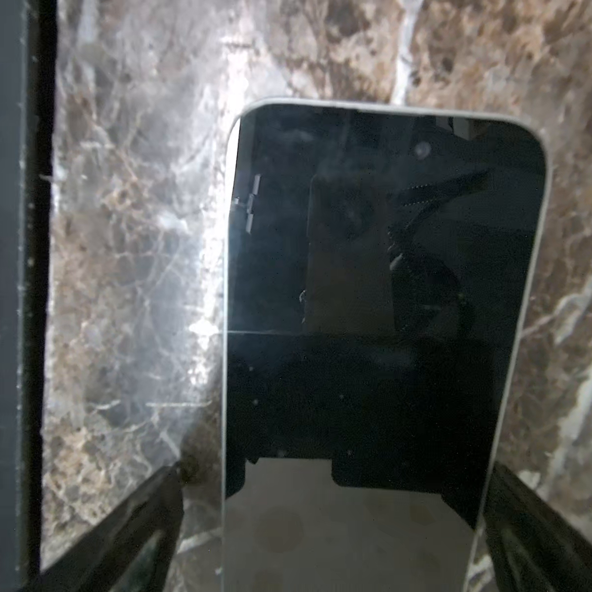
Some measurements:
Where does the phone at (388, 208) sit, left or right, with respect to the gripper?
Answer:
Right, as far as I can tell.
up or down in the cam view to aim at the phone at (388, 208)
Answer:
Up, as the camera sees it.
Along the tool's pointing axis, how far past the tip is the phone at (388, 208)?
Answer:
Around 1.6 centimetres to go.
